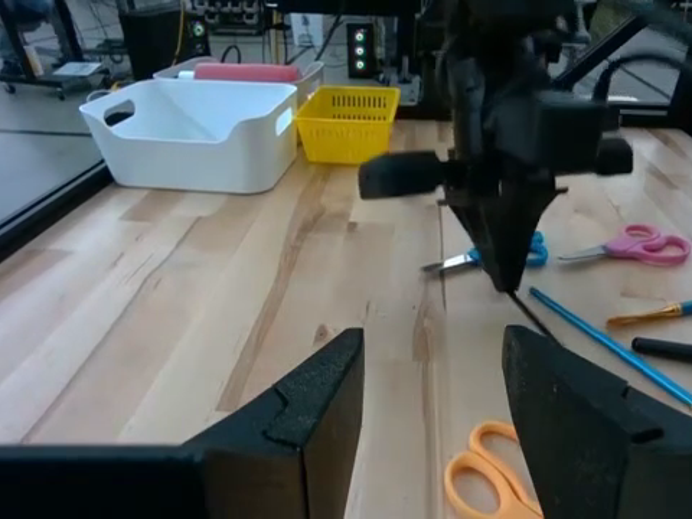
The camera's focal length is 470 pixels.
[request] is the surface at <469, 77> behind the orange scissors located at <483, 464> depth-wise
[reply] Yes.
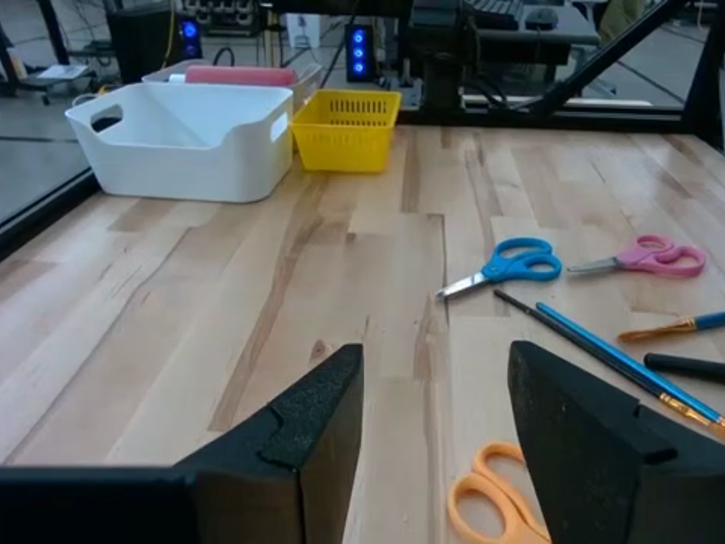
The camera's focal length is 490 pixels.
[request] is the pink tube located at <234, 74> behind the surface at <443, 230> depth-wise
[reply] Yes.
